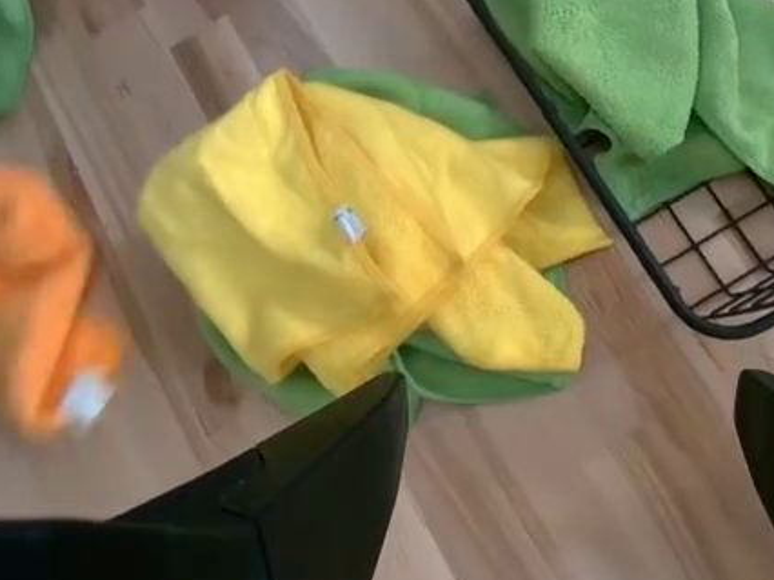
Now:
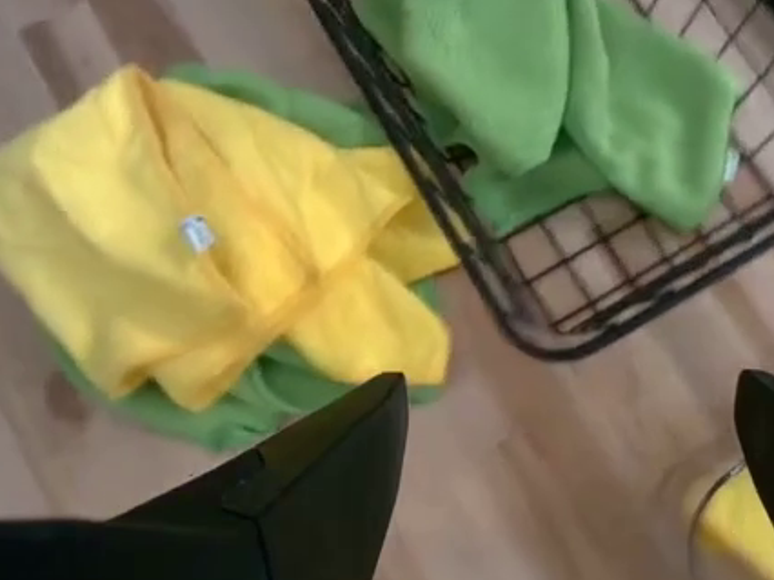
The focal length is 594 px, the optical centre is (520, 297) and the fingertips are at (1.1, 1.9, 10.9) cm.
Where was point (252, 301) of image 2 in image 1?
[401, 289]
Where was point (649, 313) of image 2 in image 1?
out of view
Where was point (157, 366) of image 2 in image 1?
[309, 352]
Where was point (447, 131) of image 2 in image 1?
[578, 118]
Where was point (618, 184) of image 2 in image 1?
[752, 165]
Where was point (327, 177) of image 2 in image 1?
[462, 168]
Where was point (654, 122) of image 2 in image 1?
out of view
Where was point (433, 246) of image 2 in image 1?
[563, 233]
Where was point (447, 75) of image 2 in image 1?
[577, 63]
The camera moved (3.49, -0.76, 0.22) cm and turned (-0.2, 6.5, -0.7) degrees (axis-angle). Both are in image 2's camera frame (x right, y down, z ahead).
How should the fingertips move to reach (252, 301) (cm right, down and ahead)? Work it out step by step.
In image 1: (401, 289)
Lens distortion: small
Without the rotation = (401, 289) rotated by (0.2, -6.5, 0.7) degrees = (329, 285)
Parallax in x = 329 - 252 = 77 px
Pixels from centre = 329 - 520 = -191 px
Depth = (focal length * move right - pixels from centre * move ahead) / parallax = (594 * 3.49 - (-191) * 0.22) / 77 = (2073.06 - (-42.02)) / 77 = 2115.08 / 77 = 27.5 cm
Right of the camera = (x - centre x) * depth / focal length = (252 - 520) * 27.5 / 594 = -12.4 cm
Down from the camera = (y - centre y) * depth / focal length = (301 - 297) * 27.5 / 594 = 0.2 cm
Offset = (right, down, depth) - fingertips = (-12.4, 0.2, 27.5) - (1.1, 1.9, 10.9) = (-13.5, -1.7, 16.6) cm
Is that point where the fingertips would close? no
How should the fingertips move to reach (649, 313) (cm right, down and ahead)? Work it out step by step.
In image 1: out of view, so can't triangulate
Depth by eye: about 21.0 cm
Right of the camera = (x - centre x) * depth / focal length = (649 - 520) * 21.0 / 594 = 4.6 cm
Down from the camera = (y - centre y) * depth / focal length = (313 - 297) * 21.0 / 594 = 0.6 cm
Offset = (right, down, depth) - fingertips = (4.6, 0.6, 21.0) - (1.1, 1.9, 10.9) = (3.5, -1.3, 10.1) cm
Is that point where the fingertips would close? no
